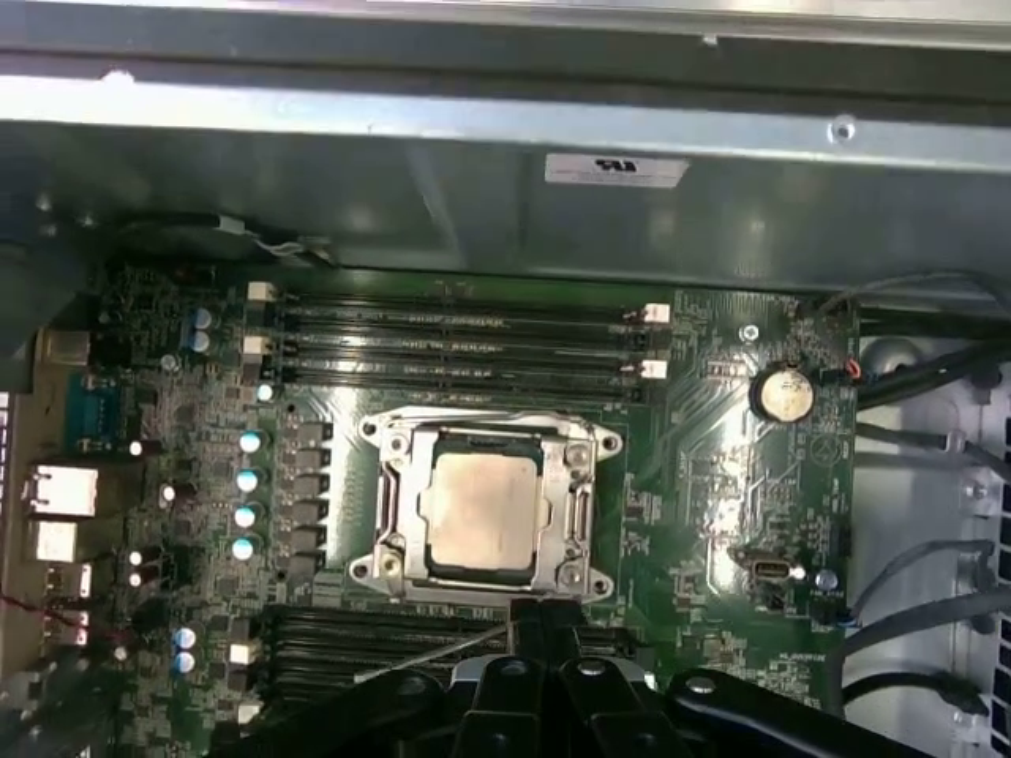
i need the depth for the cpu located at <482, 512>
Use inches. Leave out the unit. 9.5
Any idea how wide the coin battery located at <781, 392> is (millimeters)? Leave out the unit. 24
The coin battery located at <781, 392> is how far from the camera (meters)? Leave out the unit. 0.241
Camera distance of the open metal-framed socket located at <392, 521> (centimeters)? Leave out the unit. 24.3
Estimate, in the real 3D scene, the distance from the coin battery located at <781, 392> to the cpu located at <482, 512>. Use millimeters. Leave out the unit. 124
